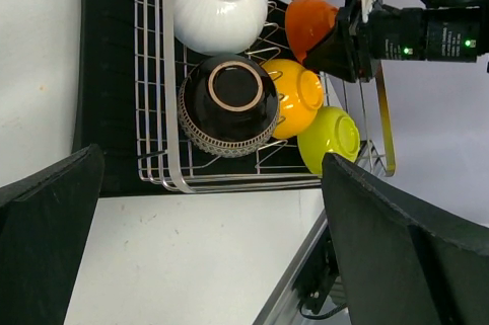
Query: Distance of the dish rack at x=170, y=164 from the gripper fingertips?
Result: ~17.8 centimeters
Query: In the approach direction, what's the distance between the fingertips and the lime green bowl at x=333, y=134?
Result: ~25.0 centimeters
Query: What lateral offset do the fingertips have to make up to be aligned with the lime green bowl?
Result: 15.1 centimeters to the right
